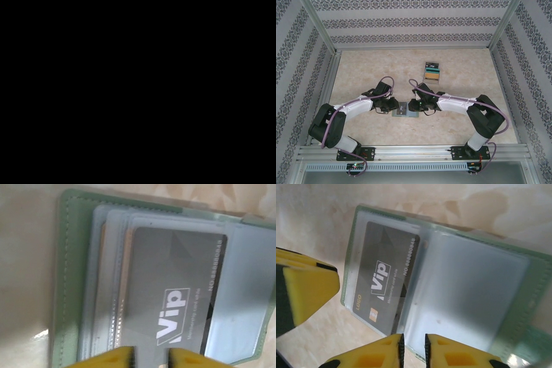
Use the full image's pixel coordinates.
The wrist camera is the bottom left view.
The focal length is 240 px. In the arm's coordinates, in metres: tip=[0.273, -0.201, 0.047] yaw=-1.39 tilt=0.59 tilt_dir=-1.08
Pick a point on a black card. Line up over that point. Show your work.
Black card: at (172, 292)
Spot straight below the gripper: (125, 332)
Gap right in the image ≈ 0.025 m
Gap up in the image ≈ 0.016 m
Image right, in the arm's axes = (cos(yaw), sin(yaw)) = (cos(-1.39), sin(-1.39)) = (0.180, -0.984)
Image up, in the arm's axes = (-sin(yaw), cos(yaw)) = (0.984, 0.180)
Move = gap right × image right + gap up × image up = 0.025 × (0.180, -0.984) + 0.016 × (0.984, 0.180) = (0.020, -0.022) m
Target = tip + move = (0.273, -0.201) + (0.020, -0.022) = (0.293, -0.223) m
Length of the move = √(0.020² + (-0.022)²) = 0.030 m
Lined up already (within 0.02 m)? 0.030 ≥ 0.02, so no
